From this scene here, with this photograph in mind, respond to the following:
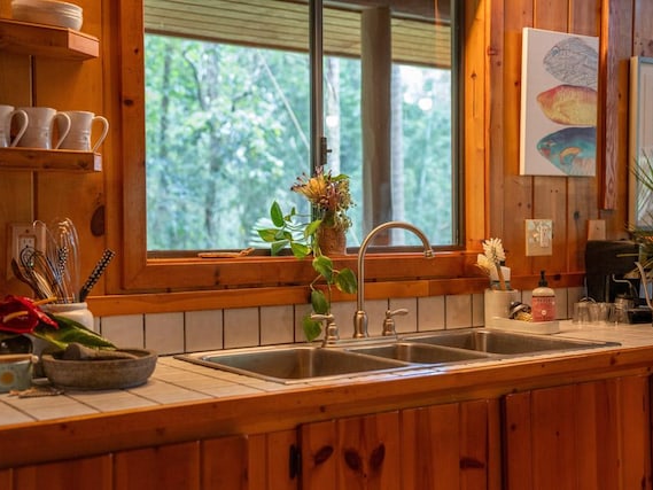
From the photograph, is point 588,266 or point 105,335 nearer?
point 105,335

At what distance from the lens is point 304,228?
7.84 feet

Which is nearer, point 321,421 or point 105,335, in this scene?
point 321,421

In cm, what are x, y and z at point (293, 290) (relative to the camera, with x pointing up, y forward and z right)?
(-13, 233, -9)

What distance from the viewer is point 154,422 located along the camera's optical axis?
1.44 meters

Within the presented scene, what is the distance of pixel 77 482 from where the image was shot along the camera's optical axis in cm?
139

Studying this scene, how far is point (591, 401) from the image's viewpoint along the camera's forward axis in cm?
208

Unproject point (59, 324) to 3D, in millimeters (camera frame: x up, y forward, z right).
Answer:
(-165, 1752, -558)

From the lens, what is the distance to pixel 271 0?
8.46 feet

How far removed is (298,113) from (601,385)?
4.33 ft

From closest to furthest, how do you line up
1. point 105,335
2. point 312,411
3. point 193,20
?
1. point 312,411
2. point 105,335
3. point 193,20

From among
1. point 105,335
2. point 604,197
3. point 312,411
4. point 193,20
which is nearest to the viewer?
point 312,411

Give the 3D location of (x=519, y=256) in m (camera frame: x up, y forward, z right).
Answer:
(-0.04, 2.78, 0.64)

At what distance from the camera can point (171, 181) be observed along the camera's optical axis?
3249 millimetres

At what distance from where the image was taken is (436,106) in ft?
9.43

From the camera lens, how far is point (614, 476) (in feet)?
6.93

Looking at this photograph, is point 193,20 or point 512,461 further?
point 193,20

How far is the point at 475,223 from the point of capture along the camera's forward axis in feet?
9.00

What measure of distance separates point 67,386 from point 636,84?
7.48 feet

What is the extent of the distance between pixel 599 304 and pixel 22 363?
6.06 feet

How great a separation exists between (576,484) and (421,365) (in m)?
0.52

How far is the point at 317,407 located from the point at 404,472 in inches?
10.6

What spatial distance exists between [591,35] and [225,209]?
61.0 inches
